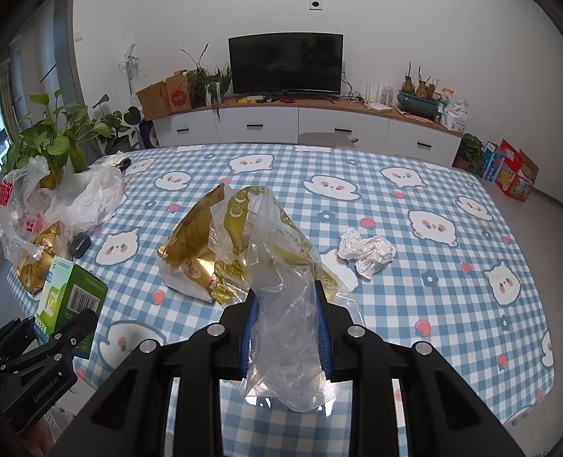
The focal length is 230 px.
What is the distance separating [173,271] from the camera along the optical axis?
219mm

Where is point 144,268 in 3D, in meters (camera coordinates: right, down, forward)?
(-0.209, 0.060, 0.295)

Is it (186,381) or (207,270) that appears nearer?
(186,381)

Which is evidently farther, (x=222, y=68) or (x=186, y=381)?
(x=222, y=68)

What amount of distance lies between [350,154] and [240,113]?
109.0 cm

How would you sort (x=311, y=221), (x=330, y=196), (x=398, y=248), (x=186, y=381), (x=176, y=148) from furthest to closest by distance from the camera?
(x=176, y=148) > (x=330, y=196) > (x=311, y=221) > (x=398, y=248) > (x=186, y=381)

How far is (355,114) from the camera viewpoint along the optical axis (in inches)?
47.48

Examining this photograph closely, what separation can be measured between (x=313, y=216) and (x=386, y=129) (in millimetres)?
1221

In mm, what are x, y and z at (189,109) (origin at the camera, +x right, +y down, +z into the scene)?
(-649, -833, 1334)

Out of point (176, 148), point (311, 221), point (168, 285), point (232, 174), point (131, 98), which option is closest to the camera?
point (168, 285)

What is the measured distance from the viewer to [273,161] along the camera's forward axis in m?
0.489

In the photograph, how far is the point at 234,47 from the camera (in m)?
1.098

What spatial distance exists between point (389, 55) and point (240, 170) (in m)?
1.388

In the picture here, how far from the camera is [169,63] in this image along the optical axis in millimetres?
1273

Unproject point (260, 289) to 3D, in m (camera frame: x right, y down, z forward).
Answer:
(-0.010, 0.028, 0.100)

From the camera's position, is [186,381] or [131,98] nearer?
[186,381]

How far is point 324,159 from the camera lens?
491mm

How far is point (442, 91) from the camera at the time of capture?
1069mm

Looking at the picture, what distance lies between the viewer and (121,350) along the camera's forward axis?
203mm

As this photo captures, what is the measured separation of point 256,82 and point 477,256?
5.006 ft

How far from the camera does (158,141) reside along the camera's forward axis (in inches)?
61.93

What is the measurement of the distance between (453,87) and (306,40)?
3.543 ft

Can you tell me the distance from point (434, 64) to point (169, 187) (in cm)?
171.4
